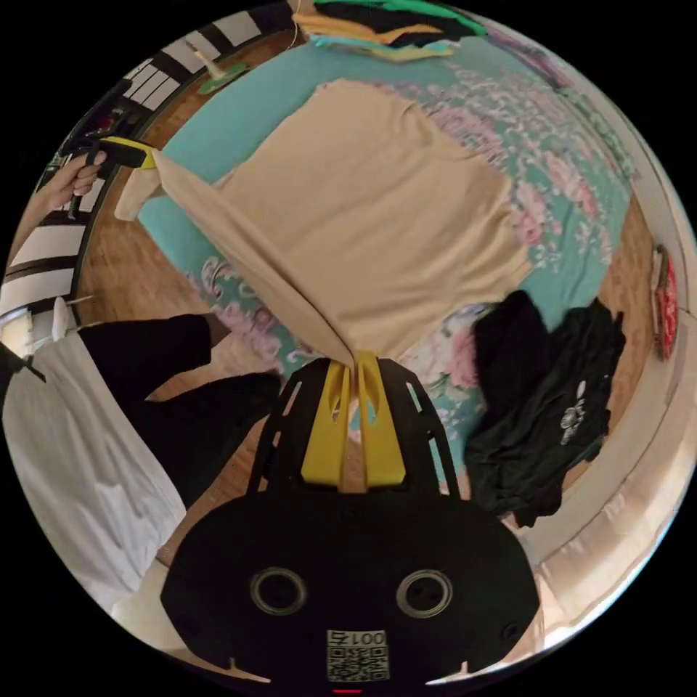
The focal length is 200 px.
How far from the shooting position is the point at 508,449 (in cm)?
35.4

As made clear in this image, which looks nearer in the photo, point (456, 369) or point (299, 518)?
point (299, 518)

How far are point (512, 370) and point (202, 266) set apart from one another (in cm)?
62.9

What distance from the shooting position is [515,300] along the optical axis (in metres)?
0.305

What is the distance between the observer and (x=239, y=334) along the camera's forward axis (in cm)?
34.9

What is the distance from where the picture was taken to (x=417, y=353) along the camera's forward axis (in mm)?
365

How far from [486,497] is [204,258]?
3.089 feet

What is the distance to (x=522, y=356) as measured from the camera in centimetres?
31.1

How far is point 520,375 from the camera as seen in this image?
0.319 meters

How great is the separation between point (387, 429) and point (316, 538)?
0.149 feet

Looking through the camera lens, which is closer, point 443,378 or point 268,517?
point 268,517

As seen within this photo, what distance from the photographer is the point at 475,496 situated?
17.60 inches

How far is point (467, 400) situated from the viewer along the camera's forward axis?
0.392m

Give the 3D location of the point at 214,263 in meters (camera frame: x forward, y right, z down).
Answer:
(0.309, -0.254, -0.172)

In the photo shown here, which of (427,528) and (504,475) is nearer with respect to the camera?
(427,528)

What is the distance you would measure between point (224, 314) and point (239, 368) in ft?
2.556

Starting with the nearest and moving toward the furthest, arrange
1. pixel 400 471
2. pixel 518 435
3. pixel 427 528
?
pixel 427 528 < pixel 400 471 < pixel 518 435

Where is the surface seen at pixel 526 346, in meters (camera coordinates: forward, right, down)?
(0.305, 0.338, -0.017)

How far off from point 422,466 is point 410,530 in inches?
0.94

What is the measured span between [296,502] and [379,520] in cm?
2.3

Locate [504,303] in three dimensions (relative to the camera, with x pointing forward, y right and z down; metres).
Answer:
(0.320, 0.296, -0.099)

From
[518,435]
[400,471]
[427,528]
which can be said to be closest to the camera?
[427,528]

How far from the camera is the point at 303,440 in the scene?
0.229 ft
